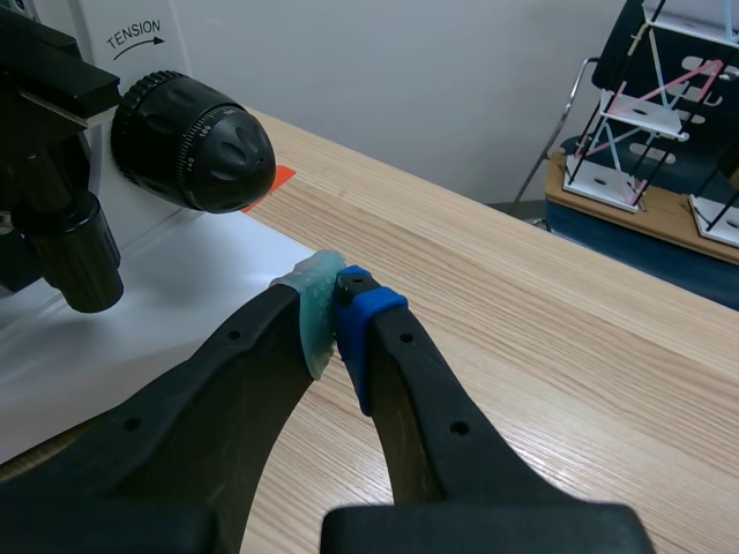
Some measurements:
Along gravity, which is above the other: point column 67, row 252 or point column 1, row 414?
Point column 67, row 252 is higher.
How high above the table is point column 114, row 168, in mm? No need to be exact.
It's 119 mm up.
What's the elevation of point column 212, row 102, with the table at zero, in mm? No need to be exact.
It's 150 mm up.
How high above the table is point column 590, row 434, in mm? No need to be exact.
It's 0 mm up.
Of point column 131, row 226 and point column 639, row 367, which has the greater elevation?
Point column 131, row 226 is higher.
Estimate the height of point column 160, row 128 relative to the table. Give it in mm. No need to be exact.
Its height is 143 mm.
